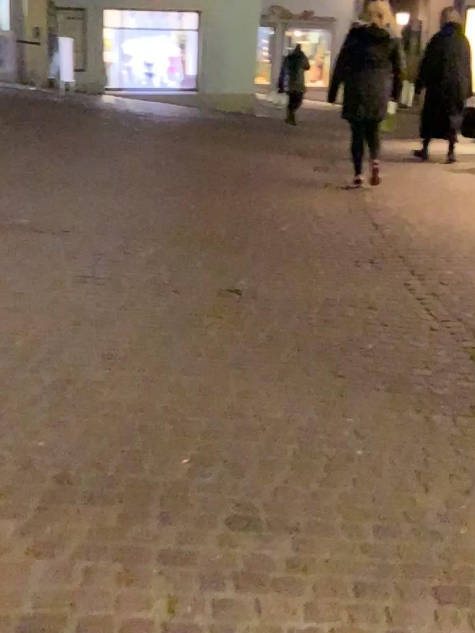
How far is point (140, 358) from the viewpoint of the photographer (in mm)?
4133

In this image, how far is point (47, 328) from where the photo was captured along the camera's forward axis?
4356mm

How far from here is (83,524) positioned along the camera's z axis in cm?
282

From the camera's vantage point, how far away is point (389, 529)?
9.67 feet

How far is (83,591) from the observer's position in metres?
2.48

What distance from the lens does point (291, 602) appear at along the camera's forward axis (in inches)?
99.1

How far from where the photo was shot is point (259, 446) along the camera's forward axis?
3.43 meters

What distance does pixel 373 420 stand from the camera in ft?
12.3
